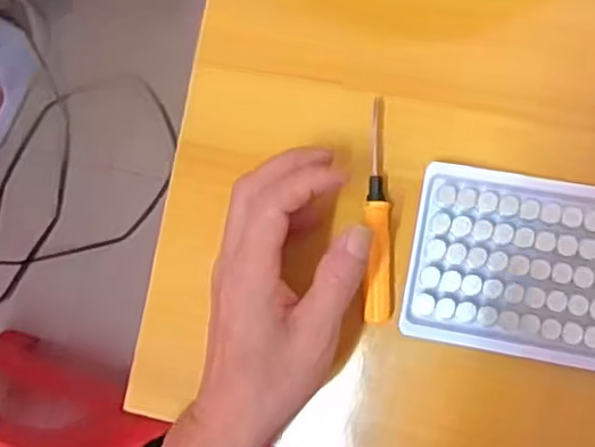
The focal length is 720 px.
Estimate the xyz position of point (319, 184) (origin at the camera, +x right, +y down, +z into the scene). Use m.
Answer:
(0.011, -0.019, 0.363)

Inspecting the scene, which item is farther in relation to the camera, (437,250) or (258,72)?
(258,72)

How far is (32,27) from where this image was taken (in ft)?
3.164

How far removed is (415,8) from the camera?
432 millimetres

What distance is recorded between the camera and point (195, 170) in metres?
0.439

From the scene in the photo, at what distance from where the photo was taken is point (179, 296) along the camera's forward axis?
1.470ft

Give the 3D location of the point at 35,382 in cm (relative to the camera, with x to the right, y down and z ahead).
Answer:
(-32.9, 20.3, 93.5)

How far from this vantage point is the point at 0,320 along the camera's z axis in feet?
3.038

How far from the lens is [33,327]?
3.086ft

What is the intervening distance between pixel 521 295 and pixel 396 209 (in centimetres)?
8.6

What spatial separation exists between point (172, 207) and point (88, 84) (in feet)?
1.940

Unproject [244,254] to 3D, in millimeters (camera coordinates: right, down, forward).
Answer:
(-25, 15, 354)

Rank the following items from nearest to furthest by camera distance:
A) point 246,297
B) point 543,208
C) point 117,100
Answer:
point 246,297, point 543,208, point 117,100

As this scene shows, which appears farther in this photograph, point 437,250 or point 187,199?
point 187,199

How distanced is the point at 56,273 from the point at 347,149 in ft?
2.072

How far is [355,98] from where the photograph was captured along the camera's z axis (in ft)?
1.467

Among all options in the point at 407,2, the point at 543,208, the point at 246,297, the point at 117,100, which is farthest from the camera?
the point at 117,100

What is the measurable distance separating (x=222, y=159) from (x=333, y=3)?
0.372ft

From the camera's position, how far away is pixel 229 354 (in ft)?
1.179

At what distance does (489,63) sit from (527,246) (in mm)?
117

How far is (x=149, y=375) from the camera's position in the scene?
44.2 cm

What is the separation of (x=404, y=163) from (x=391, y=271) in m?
0.064

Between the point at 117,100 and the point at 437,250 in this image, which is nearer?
the point at 437,250
